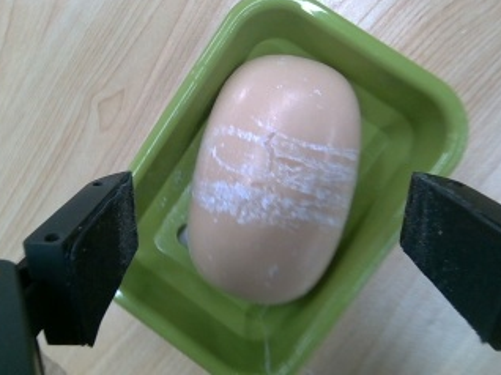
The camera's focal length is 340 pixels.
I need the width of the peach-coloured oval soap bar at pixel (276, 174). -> Around 0.050 m, I'd say.
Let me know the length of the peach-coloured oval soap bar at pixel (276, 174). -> It measures roughly 0.079 m.
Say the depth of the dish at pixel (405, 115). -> About 0.125 m.
